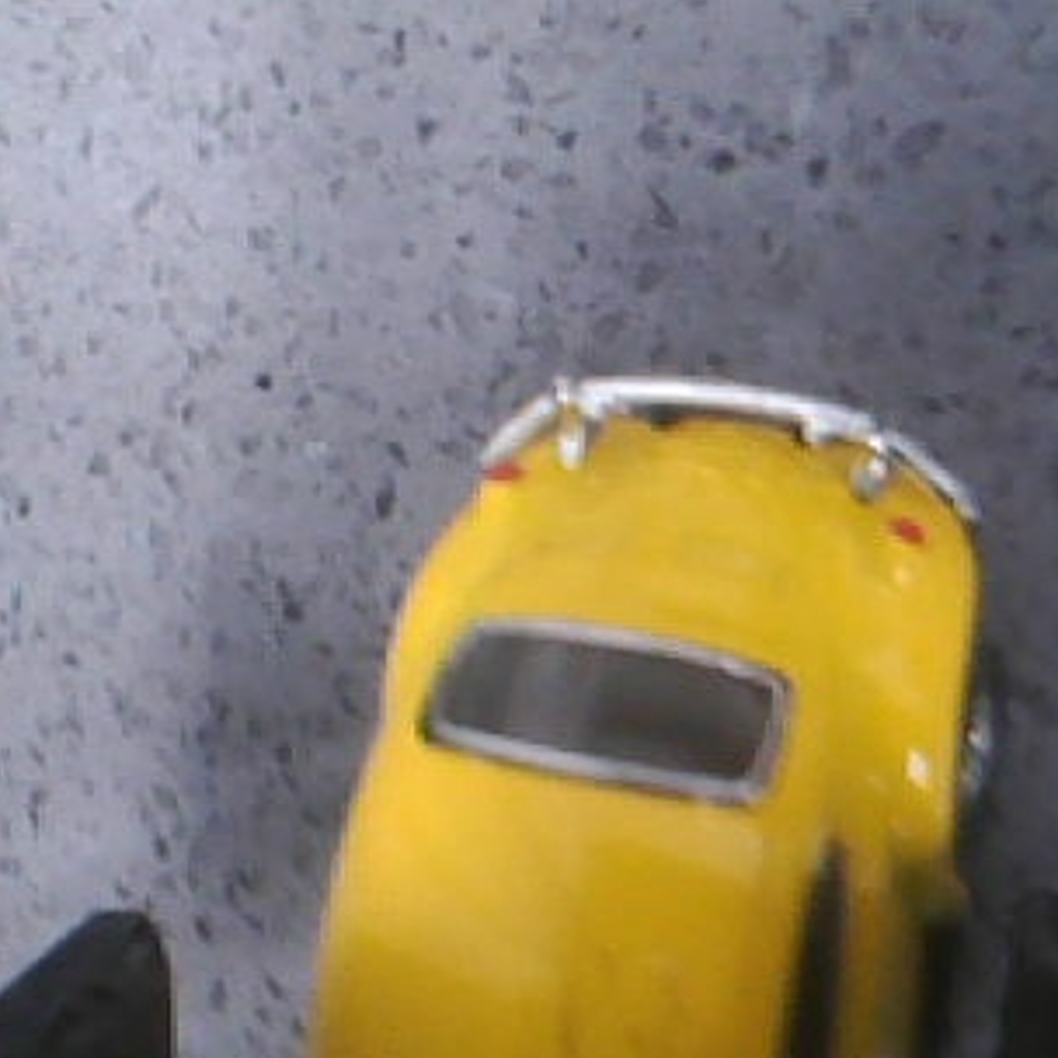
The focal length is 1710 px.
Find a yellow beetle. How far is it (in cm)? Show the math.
Location: (687, 736)
Edges: (324, 929), (918, 1006)
Size in the image = √((918 − 324)² + (1006 − 929)²) = 599 px
Real size ≈ 4.2 cm
Distance = focal length × real size ÷ size in the image = 1710 × 4.2 ÷ 599 = 12.0 cm
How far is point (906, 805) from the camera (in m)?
0.118
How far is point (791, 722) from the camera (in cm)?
11.3
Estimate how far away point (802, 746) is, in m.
0.112
